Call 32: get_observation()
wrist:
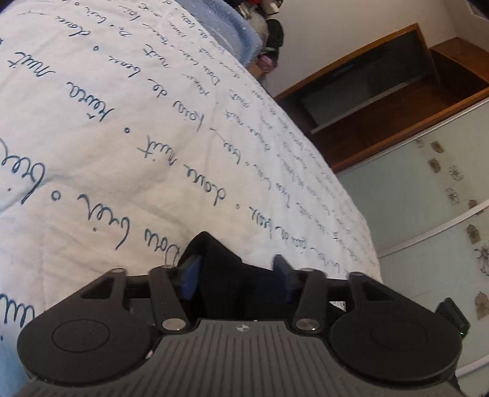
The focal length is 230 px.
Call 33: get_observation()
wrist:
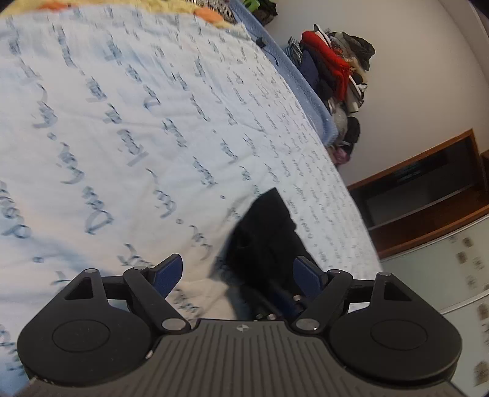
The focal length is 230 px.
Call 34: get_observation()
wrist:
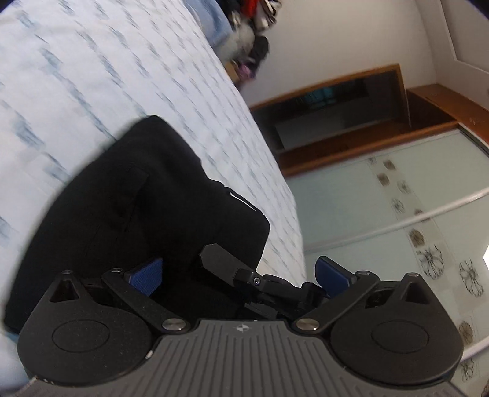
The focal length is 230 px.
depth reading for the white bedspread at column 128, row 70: 0.24 metres
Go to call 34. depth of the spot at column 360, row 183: 1.38 metres
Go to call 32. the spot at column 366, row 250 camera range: 0.65 metres
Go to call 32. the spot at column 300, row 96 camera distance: 3.53 metres
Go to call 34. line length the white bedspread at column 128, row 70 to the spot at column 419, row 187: 1.52 metres
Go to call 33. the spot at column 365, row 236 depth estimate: 0.81 metres
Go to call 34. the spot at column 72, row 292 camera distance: 0.07 metres
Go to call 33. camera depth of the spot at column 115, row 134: 0.19 metres
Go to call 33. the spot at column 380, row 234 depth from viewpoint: 2.59 metres
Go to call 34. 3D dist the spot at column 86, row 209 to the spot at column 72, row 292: 0.10 metres
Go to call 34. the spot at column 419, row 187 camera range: 1.10 metres
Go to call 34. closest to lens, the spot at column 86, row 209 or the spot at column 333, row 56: the spot at column 86, row 209
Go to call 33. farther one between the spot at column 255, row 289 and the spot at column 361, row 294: the spot at column 255, row 289
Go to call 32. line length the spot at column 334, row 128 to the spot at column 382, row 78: 1.44 metres
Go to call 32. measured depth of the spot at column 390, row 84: 2.43 metres
